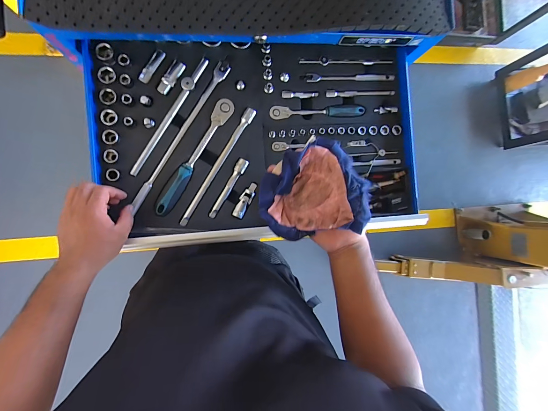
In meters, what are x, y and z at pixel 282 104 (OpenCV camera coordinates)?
(0.016, -0.197, 0.514)

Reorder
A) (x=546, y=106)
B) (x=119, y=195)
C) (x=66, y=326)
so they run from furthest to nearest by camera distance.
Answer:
(x=546, y=106), (x=119, y=195), (x=66, y=326)

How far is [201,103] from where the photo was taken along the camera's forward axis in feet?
1.612

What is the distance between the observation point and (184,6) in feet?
1.348

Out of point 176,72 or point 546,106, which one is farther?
point 546,106

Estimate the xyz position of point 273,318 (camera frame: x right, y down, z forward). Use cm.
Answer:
(0.0, 13.2, 30.9)

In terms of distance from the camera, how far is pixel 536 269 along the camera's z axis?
55.44 inches

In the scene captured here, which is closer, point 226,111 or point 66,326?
point 66,326

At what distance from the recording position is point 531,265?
144.3 centimetres

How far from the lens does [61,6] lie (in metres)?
0.386

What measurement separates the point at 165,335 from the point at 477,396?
2417mm

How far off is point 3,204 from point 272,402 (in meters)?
2.214

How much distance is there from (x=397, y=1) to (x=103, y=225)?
0.582 meters

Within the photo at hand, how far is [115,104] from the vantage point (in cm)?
46.0

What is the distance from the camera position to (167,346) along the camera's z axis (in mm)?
237

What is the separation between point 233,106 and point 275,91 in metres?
0.087

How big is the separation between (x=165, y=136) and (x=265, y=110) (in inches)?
7.54

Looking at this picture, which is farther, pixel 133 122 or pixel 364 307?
pixel 133 122

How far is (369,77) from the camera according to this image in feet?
1.774

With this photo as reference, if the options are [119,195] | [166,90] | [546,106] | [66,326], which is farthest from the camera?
[546,106]

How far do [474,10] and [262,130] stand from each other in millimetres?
1949

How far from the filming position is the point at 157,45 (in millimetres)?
479

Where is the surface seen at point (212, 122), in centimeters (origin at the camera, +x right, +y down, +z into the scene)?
(-11.5, -15.4, 49.2)
